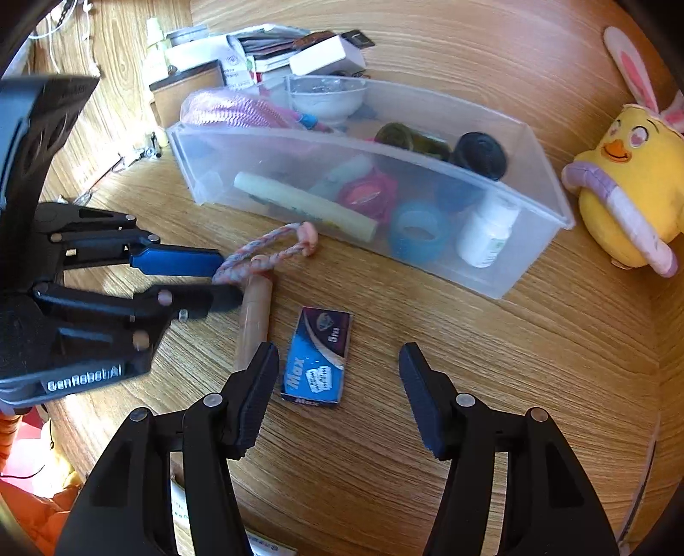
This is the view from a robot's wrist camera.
[request] What is the depth value of pixel (517, 336) (centimeters)? Digits only.
[reply] 12.8
[request] For this image, determine the depth of pixel (281, 479). I need it in centimeters. Digits only.
[reply] 9.2
[request] Which is farther out, pixel (423, 475) or pixel (369, 99)?
[reply] pixel (369, 99)
